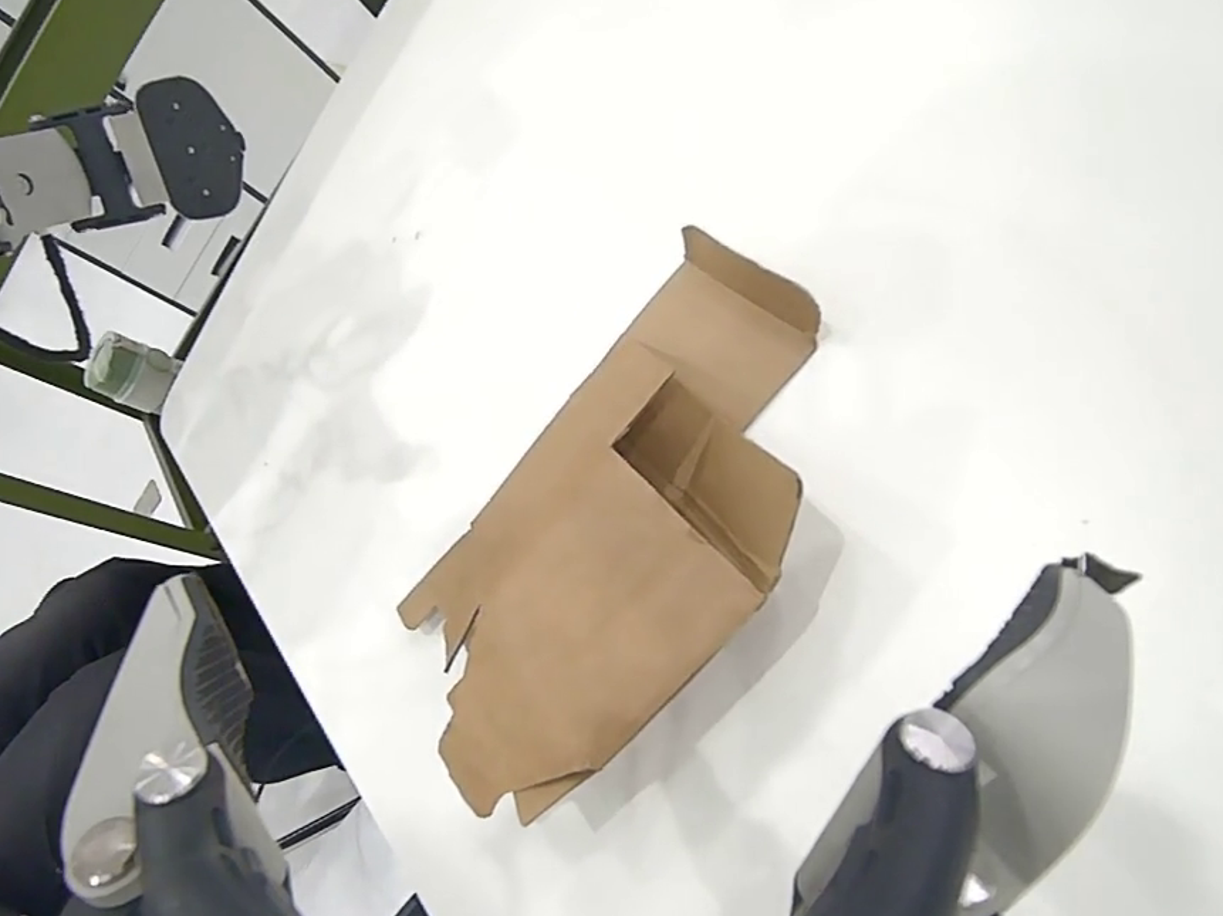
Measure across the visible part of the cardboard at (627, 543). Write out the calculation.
Actual size ≈ 22.7 cm
Opposite edges: (452, 774), (812, 300)
Size in pixels = sqrt((812 - 452)^2 + (774 - 300)^2) = 595 px
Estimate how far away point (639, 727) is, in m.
0.223
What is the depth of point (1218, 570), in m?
0.174
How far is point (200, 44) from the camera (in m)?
1.859
